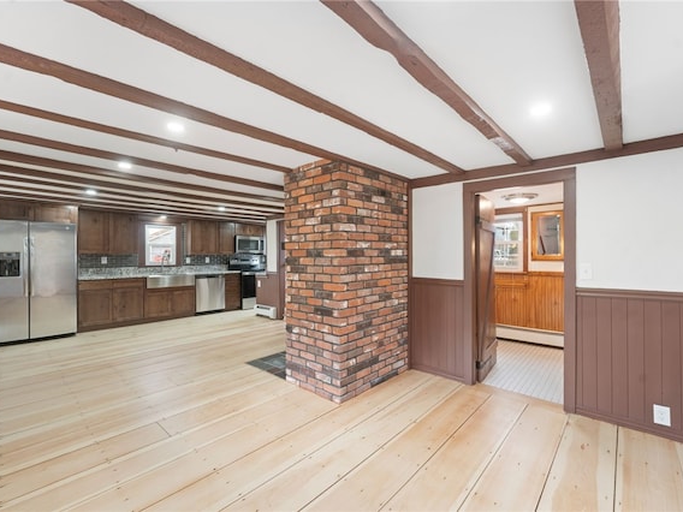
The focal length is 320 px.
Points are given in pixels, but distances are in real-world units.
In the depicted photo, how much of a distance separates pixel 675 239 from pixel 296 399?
10.5ft

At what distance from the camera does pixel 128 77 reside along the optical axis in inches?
61.5

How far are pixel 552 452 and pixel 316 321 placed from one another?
2.01m

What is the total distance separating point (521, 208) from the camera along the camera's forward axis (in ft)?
16.4

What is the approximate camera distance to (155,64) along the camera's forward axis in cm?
146

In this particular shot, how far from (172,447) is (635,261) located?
11.9 ft

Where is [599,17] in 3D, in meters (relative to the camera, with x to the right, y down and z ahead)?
(0.86, -0.79, 1.05)

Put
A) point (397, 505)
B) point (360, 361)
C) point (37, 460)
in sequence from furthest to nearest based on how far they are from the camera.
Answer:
point (360, 361), point (37, 460), point (397, 505)

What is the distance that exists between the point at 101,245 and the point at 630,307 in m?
7.58

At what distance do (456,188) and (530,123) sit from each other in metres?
1.29

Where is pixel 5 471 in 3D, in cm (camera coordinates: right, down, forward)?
(-205, 132, 202)

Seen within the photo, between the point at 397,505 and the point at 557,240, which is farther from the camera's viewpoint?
the point at 557,240

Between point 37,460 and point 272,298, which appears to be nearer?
point 37,460

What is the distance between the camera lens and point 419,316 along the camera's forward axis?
11.9ft

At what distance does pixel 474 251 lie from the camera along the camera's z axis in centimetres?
327

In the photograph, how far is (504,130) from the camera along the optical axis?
2.16 meters

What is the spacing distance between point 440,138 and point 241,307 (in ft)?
22.1

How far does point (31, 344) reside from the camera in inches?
194

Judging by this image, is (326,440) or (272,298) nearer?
(326,440)

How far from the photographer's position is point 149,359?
415cm

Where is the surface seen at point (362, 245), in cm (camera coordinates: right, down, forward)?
(20, -10, 308)

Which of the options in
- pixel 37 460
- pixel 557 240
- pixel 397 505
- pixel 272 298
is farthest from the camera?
pixel 272 298

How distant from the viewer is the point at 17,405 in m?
2.90
